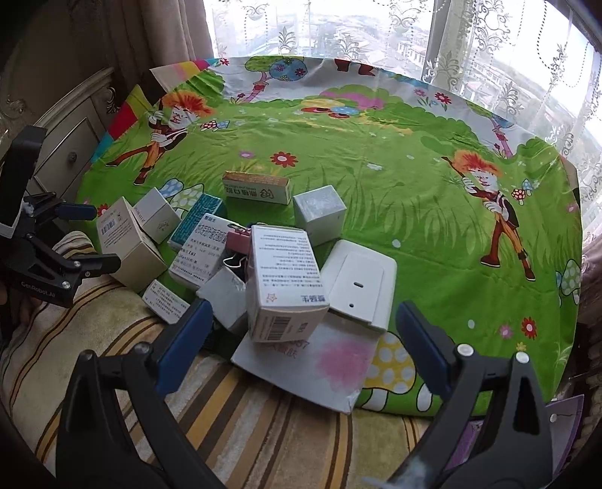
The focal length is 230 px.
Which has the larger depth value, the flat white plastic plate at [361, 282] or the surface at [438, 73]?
the surface at [438, 73]

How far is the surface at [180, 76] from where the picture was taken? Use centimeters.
38.4 centimeters

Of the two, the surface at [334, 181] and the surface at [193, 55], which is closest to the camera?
the surface at [334, 181]

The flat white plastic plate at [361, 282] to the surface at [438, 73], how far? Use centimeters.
57.3 centimeters

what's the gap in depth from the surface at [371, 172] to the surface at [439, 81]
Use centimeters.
11.9 centimeters

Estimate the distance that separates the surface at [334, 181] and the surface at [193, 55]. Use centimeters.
53.3 centimeters

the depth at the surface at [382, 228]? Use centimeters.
24.3 centimeters

